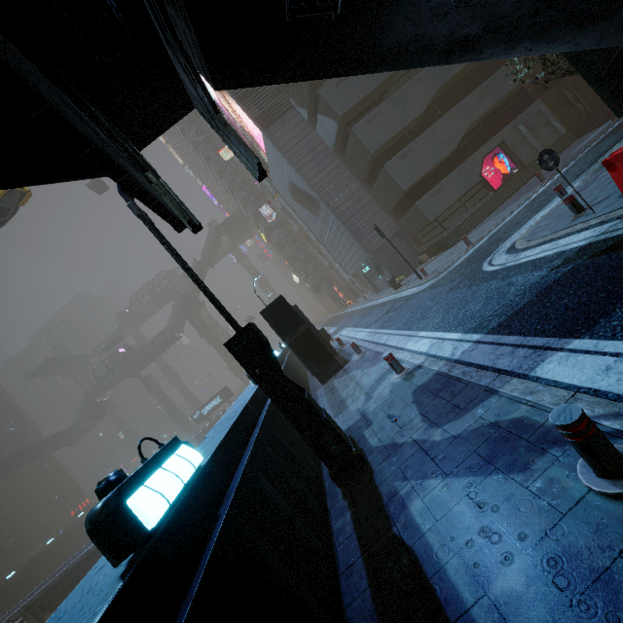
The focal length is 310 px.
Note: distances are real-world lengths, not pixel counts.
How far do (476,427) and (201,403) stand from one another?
259 feet

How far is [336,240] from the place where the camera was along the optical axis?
2714cm

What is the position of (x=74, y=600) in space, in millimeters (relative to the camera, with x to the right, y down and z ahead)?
(-1706, 2078, 2242)

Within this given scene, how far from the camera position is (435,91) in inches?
760

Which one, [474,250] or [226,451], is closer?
[226,451]

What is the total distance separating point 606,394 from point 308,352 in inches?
393

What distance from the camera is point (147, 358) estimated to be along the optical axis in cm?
5903

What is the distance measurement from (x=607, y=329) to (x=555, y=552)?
9.24 ft

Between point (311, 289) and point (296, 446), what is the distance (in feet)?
169

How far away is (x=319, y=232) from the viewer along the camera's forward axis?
29.6m

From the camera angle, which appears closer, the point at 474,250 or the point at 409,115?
the point at 474,250

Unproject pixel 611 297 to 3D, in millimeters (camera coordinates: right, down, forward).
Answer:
(4075, -192, 4227)

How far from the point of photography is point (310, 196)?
24.5 meters

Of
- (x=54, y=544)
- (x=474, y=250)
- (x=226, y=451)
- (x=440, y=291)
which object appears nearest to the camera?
(x=226, y=451)

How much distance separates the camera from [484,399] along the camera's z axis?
14.3 feet

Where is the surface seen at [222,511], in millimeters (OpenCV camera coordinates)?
(-790, 1774, 2762)

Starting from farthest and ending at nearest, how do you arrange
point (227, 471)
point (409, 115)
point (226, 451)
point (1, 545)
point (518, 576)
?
point (1, 545), point (409, 115), point (226, 451), point (227, 471), point (518, 576)

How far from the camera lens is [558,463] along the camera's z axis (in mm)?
2803

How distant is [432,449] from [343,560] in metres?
1.76

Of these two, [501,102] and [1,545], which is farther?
[1,545]

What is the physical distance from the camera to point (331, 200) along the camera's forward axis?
74.9 feet

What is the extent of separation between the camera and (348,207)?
22844mm

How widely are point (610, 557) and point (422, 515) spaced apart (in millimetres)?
1689
